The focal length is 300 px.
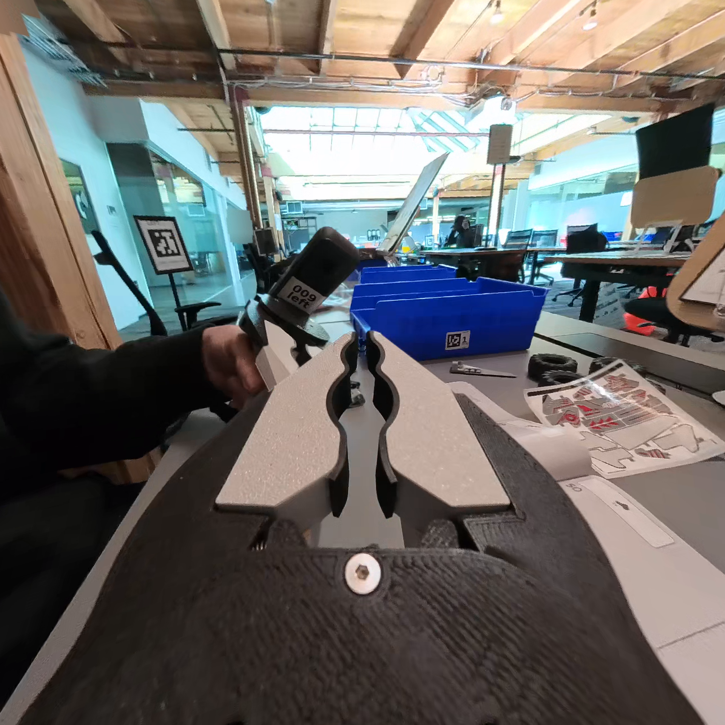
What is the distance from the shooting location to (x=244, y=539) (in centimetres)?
5.8

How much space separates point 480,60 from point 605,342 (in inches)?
221.95

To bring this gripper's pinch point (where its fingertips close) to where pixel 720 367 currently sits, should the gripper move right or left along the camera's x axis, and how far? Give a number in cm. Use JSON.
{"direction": "right", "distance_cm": 49.1}

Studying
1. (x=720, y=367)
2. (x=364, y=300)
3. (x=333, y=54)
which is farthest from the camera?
(x=333, y=54)

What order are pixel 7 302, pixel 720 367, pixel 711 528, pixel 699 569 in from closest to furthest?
pixel 699 569
pixel 711 528
pixel 7 302
pixel 720 367

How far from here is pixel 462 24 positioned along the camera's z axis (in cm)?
355.4

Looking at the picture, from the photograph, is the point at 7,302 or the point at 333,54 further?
the point at 333,54

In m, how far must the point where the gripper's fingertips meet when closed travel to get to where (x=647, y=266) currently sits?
2.14

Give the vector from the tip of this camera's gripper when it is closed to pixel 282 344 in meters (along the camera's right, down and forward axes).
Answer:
(-0.060, 0.001, 0.075)

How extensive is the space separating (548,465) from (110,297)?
4.75m

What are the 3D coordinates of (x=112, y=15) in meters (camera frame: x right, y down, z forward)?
(-2.638, -3.663, 3.213)

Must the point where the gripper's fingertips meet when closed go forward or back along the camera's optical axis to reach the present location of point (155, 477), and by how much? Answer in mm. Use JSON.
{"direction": "forward", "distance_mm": 109}

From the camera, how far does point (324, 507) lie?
73mm

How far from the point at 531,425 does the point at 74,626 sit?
0.34 m

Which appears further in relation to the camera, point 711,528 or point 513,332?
point 513,332

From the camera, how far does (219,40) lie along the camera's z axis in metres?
3.39

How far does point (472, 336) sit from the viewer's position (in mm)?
486

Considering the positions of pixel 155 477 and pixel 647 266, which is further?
pixel 647 266

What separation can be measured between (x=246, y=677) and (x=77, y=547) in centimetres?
29.1

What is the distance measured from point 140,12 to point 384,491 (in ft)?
17.60

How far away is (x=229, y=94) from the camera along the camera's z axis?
4048 millimetres

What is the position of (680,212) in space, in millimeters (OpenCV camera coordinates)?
(1488, -701, 1425)

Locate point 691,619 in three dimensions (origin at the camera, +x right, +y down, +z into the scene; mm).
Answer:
(159, 125, 147)

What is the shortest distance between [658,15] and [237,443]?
19.787 ft

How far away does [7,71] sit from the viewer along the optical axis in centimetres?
54.7

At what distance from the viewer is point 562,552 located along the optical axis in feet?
0.18

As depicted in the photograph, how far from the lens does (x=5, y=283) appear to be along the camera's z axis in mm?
570
